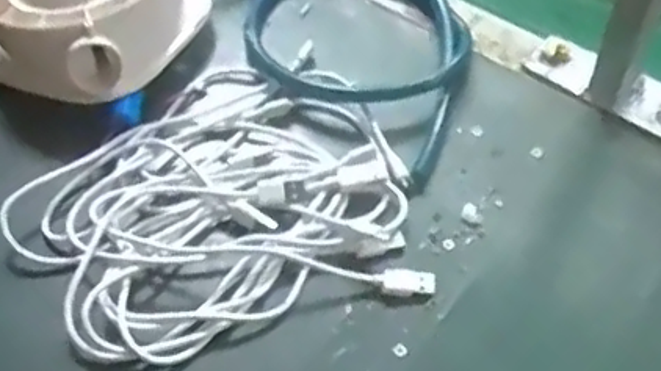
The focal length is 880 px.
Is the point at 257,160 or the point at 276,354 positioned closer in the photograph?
the point at 276,354

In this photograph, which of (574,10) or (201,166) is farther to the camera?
(574,10)

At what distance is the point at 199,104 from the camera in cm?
57.7

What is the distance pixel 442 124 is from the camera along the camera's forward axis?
55.2cm

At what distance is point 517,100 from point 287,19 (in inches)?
6.68

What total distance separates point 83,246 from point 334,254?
0.143 metres

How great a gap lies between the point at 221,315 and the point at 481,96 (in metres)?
0.221

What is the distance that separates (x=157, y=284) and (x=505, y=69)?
263mm

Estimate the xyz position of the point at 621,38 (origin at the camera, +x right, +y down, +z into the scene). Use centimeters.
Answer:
(16.3, -8.3, 51.8)

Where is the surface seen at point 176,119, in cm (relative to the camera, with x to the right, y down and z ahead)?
(-10.0, -4.2, 56.5)

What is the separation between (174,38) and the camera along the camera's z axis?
56.8 centimetres

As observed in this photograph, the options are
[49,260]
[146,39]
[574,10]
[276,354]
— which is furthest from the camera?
[574,10]

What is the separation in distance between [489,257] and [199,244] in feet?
0.530

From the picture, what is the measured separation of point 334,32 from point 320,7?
31 millimetres

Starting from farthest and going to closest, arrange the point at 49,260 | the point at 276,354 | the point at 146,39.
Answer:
the point at 146,39 > the point at 49,260 > the point at 276,354

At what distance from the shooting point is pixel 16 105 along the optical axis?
58.6cm

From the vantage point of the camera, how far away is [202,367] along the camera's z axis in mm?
453

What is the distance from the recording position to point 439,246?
1.626 ft

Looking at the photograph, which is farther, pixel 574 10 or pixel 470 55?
pixel 574 10

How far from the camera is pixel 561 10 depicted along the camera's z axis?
66.6 centimetres

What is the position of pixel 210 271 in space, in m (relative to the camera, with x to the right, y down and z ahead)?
(-0.067, 0.048, 0.489)

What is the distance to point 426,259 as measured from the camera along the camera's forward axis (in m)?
0.490

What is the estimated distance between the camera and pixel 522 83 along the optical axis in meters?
0.574
